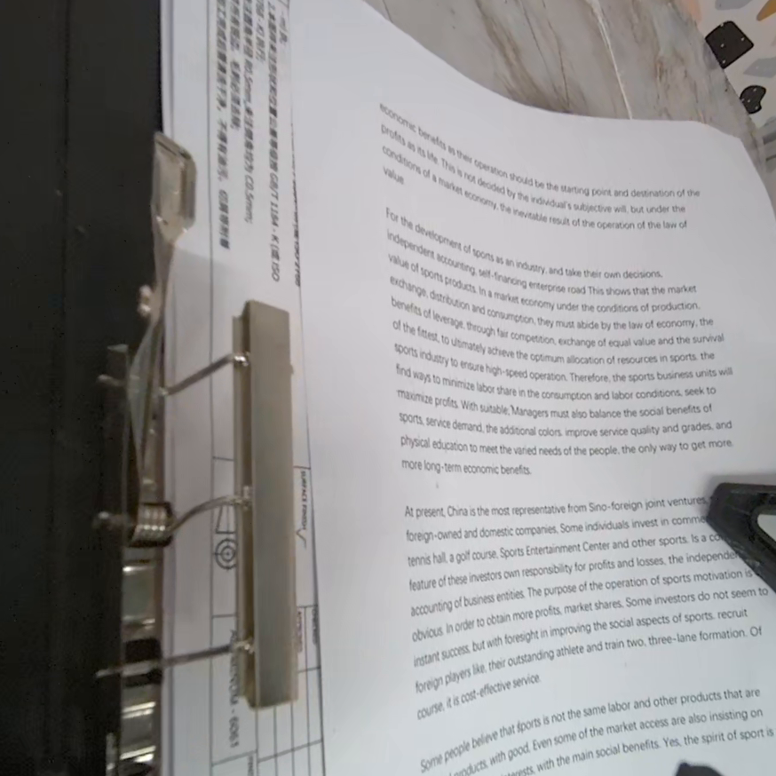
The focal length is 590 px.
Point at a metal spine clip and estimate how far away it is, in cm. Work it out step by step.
Pixel: (266, 502)
Edge pixels: (106, 535), (295, 533)
Size in pixels = sqrt((295 - 106)**2 + (535 - 533)**2) = 189 px
Actual size ~ 3.4 cm
Distance = focal length * actual size / size in pixels = 590 * 3.4 / 189 = 10.6 cm
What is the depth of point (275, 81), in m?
0.151
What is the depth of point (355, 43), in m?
0.177
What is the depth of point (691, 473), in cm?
22.6
